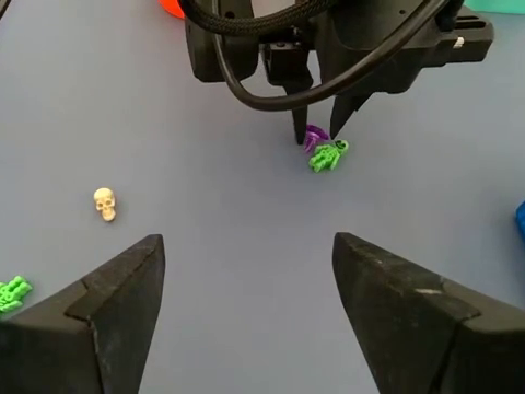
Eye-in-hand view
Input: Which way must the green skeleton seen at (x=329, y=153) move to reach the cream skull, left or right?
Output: left
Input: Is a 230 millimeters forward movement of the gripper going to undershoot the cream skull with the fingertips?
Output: no
